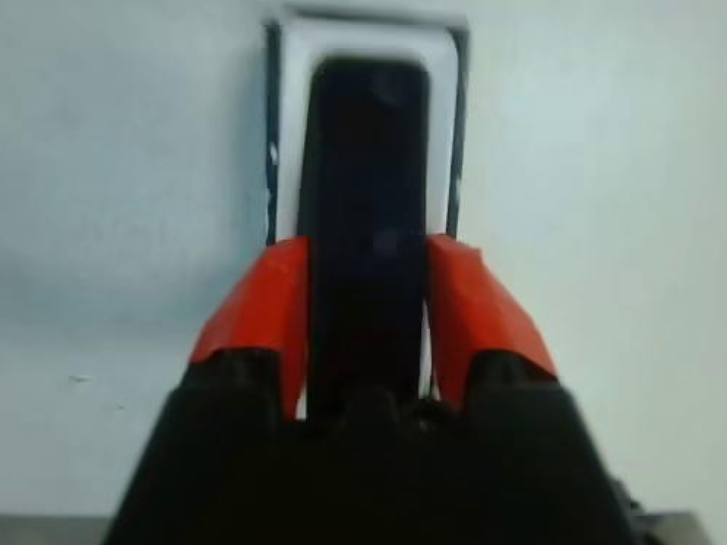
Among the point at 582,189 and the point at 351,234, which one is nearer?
the point at 351,234

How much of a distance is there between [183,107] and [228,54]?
0.019 metres

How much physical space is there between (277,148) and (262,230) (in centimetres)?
2.5

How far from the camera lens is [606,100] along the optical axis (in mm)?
137

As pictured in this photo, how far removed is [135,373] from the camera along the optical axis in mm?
135

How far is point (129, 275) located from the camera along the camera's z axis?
0.425ft

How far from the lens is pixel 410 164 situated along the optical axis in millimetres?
109

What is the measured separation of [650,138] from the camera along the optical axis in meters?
0.142

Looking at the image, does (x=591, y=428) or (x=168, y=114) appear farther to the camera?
(x=591, y=428)

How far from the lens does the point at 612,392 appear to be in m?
0.158

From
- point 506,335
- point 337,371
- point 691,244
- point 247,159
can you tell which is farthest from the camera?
point 691,244

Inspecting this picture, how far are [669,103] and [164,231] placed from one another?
162 mm

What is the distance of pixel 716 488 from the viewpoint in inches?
6.87

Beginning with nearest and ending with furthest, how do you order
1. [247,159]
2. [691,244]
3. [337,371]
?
[337,371], [247,159], [691,244]

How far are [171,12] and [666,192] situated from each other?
0.528ft

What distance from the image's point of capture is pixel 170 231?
0.423ft

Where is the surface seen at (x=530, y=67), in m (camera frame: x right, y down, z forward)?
(0.050, -0.061, 0.132)

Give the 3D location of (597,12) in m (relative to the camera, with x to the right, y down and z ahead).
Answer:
(0.070, -0.078, 0.132)

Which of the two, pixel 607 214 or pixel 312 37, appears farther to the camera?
pixel 607 214

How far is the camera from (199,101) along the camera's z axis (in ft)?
0.406

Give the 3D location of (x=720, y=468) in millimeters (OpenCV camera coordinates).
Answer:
(145, 80, 173)

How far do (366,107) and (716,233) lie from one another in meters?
0.133

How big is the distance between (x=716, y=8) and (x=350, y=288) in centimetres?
14.6
